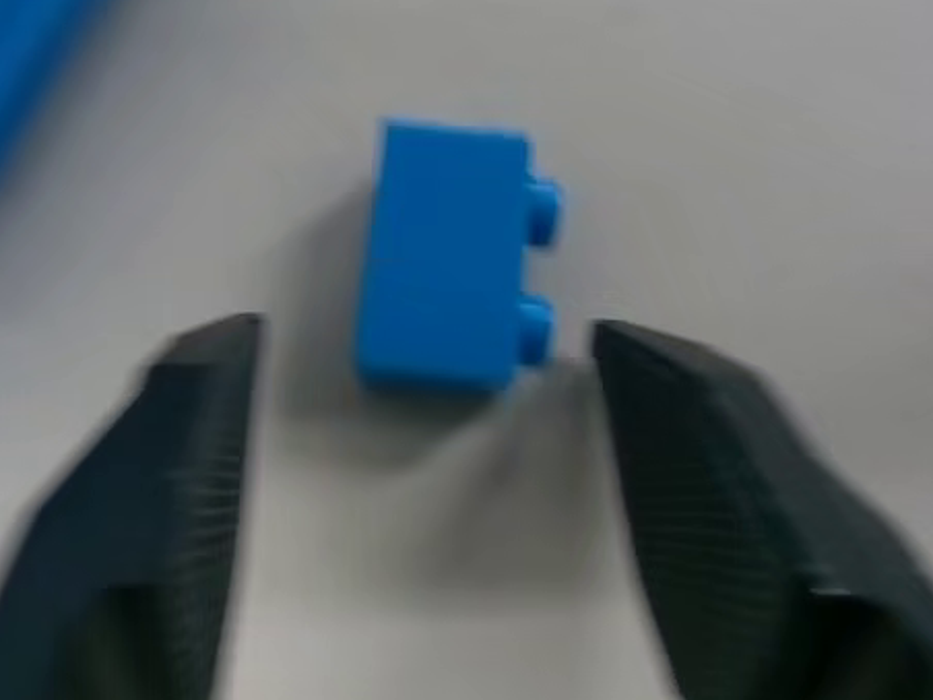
> Compute the depth of the block at (x=446, y=261) in camera coordinates.
A: 19.0 cm
B: 36.7 cm
C: 9.8 cm
D: 5.1 cm
C: 9.8 cm
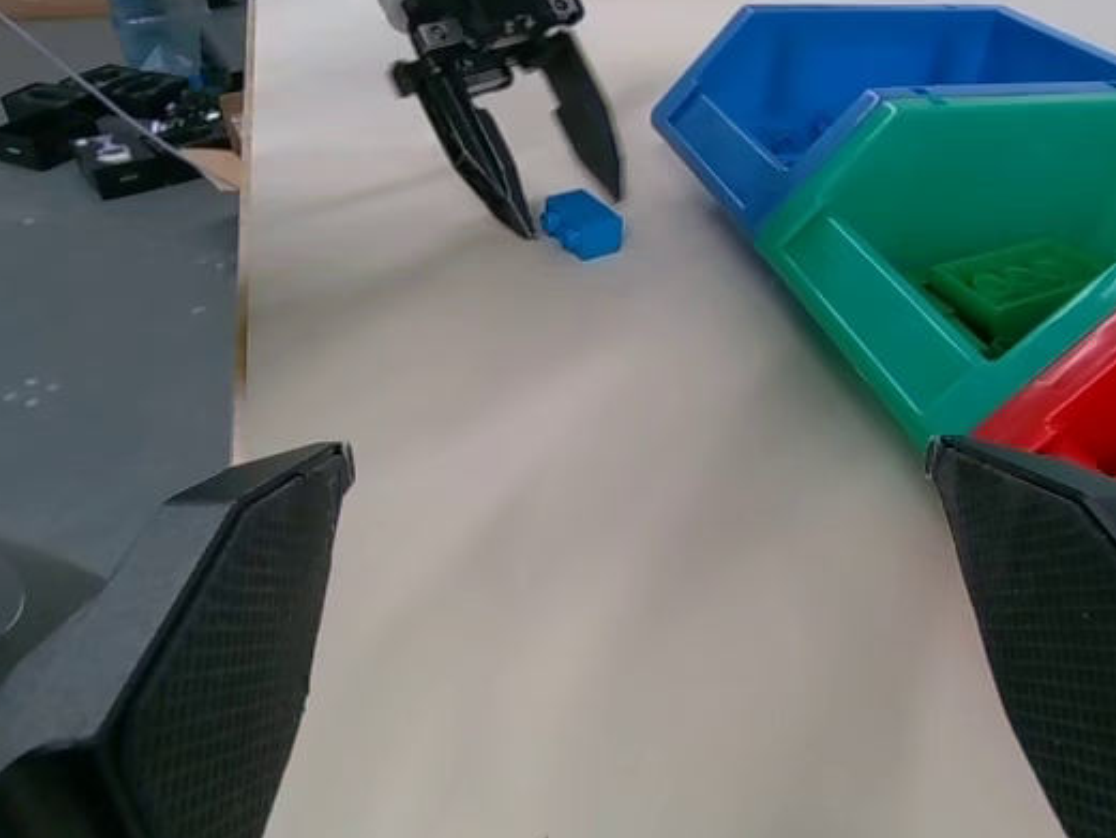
> Compute the depth of the block at (x=583, y=226) in camera coordinates.
A: 23.4 cm
B: 33.9 cm
C: 16.2 cm
D: 49.1 cm
B: 33.9 cm
